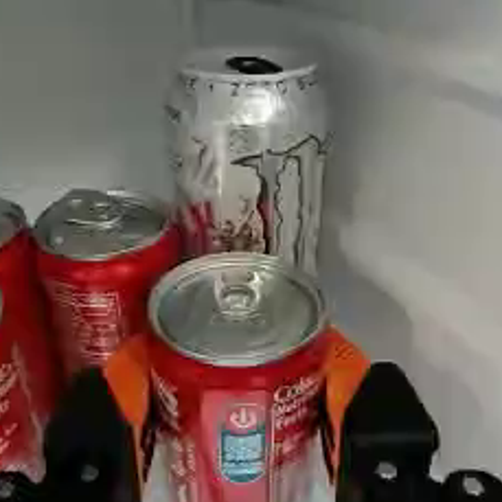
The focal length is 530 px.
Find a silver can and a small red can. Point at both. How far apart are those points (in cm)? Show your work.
Silver can: pixel (248, 115), depth ≈ 18.4 cm
Small red can: pixel (108, 242), depth ≈ 19.1 cm
Gap across the image ≈ 6.7 cm
Depth gap = 19.1 − 18.4 = 0.7 cm
Straight-line distance = √(gap across the image² + depth gap²) = √(6.7² + 0.7²) = 6.7 cm
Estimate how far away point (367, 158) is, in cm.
20.6
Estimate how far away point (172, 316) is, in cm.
14.5
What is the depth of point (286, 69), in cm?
18.7
